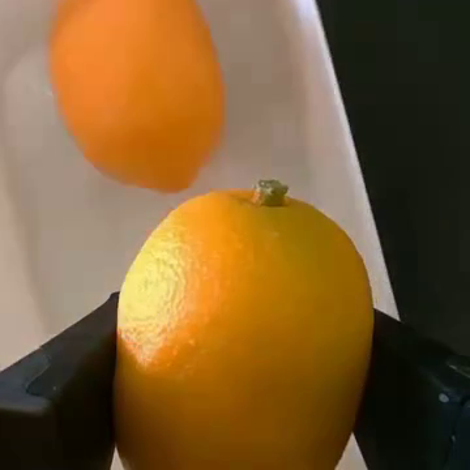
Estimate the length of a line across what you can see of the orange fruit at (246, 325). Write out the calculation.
Real size ≈ 4.8 cm
Edge pixels: (118, 325), (371, 325)
Size in pixels = 371 − 118 = 253 px
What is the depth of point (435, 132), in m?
0.17
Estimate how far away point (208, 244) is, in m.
0.08
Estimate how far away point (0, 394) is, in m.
0.06
